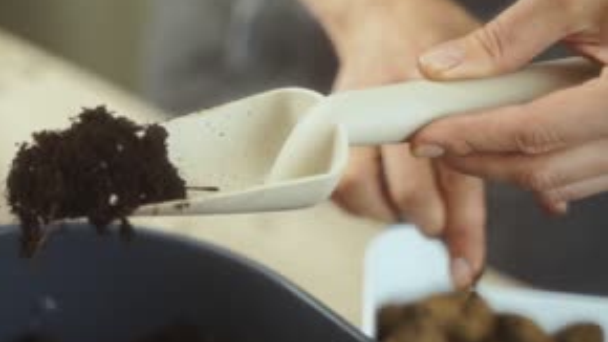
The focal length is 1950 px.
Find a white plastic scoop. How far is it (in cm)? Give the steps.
Location: (323, 135)
Endpoints: (139, 210), (592, 63)
Size in the image = sqrt((592 - 139)^2 + (210 - 63)^2) = 476 px
True size ≈ 19.5 cm
Distance from the camera = focal length * true size / size in the image = 1950 * 19.5 / 476 = 79.9 cm
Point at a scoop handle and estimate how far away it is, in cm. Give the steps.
Location: (445, 99)
Endpoints: (334, 120), (598, 68)
Size in the image = sqrt((598 - 334)^2 + (120 - 68)^2) = 269 px
True size ≈ 11.0 cm
Distance from the camera = focal length * true size / size in the image = 1950 * 11.0 / 269 = 79.7 cm
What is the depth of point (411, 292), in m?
0.937
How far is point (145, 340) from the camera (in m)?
0.916
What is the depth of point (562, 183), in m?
0.834
